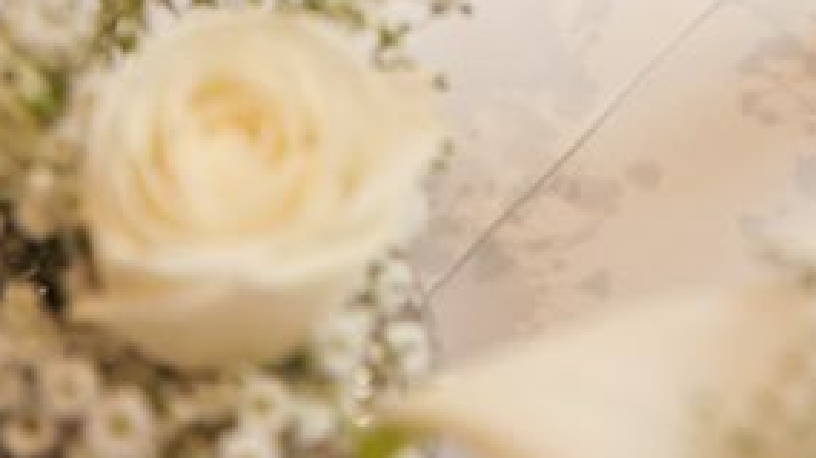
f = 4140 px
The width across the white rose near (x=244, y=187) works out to 0.06 m.
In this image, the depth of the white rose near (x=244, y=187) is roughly 0.71 m.
